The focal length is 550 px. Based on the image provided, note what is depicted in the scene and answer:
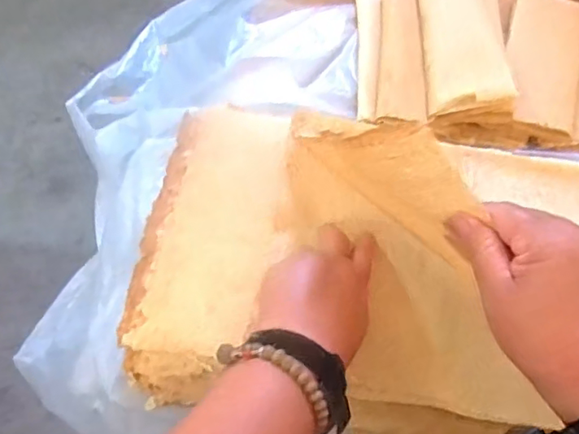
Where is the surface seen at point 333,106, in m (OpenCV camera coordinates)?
(0.057, -0.141, 0.716)

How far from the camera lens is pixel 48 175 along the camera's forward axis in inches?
49.29

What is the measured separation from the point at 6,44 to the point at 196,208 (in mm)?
1175

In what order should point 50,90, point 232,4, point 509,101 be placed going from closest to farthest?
point 509,101 → point 232,4 → point 50,90

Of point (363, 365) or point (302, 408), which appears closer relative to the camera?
point (302, 408)

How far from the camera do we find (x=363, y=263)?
46.3cm

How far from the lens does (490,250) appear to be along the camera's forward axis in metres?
0.33

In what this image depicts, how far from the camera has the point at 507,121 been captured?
65.6 cm

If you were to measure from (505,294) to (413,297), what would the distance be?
17.0cm

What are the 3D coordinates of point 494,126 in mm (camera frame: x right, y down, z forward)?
(246, -108, 666)

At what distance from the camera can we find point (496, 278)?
1.059ft

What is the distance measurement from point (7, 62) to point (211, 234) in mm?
1146

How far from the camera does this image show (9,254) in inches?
46.25

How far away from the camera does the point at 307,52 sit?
73.6cm

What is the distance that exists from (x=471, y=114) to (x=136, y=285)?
0.43m

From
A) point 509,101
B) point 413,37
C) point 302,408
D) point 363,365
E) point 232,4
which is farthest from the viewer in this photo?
point 232,4

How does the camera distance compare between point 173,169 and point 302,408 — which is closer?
point 302,408

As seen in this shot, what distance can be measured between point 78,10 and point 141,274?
125.3cm

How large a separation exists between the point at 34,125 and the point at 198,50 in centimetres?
66.9

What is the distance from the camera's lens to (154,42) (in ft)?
2.80

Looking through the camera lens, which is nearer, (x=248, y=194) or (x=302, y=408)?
(x=302, y=408)

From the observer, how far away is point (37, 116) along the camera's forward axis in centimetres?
131.3

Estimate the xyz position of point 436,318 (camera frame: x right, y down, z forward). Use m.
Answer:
(0.126, 0.088, 0.467)
